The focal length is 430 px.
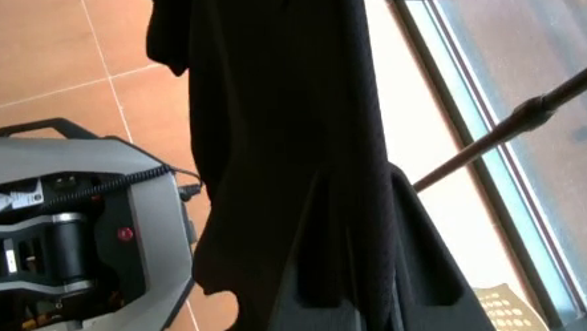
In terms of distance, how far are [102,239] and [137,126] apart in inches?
14.77

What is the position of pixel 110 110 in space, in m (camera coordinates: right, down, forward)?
(-0.505, -0.150, 1.247)

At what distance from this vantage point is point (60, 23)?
1.302m

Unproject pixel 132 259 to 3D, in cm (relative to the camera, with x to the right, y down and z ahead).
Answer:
(-35.8, 21.2, 97.7)

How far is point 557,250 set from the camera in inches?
47.55

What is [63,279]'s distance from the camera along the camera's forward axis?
36.93 inches

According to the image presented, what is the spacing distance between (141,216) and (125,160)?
143 millimetres

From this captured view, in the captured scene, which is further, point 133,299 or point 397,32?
point 397,32

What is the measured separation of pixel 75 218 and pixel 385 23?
41.05 inches

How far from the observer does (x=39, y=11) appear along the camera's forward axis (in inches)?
51.33

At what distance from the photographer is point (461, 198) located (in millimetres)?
1229

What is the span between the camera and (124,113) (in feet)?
4.101

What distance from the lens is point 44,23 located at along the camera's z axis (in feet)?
4.248

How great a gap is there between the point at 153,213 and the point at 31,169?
0.267 meters

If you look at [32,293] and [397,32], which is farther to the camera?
[397,32]

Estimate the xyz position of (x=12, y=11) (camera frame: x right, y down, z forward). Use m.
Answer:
(-0.790, -0.434, 1.293)

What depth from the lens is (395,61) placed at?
1.338 meters

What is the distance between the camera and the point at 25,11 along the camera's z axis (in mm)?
1298

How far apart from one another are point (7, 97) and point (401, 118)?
109.9 centimetres

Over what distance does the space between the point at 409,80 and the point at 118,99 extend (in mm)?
857
